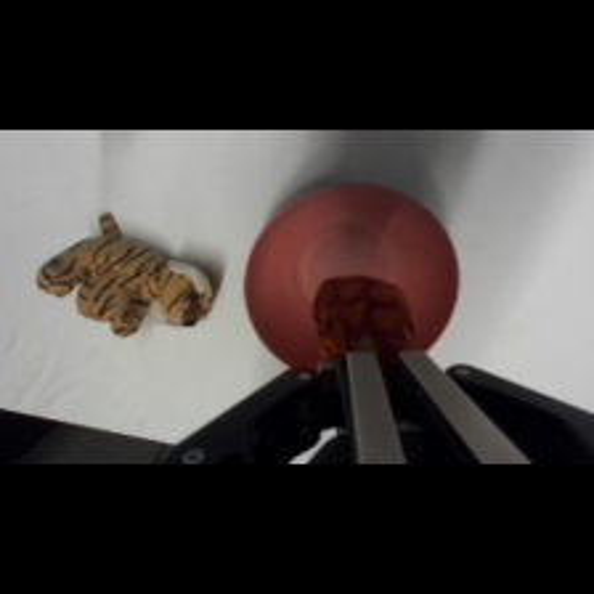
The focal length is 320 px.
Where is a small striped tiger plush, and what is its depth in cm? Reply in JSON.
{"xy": [123, 282], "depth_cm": 26.6}
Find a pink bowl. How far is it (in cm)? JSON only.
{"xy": [399, 232], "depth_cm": 27.6}
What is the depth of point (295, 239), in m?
0.289
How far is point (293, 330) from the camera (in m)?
0.304
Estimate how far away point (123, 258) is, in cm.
27.4
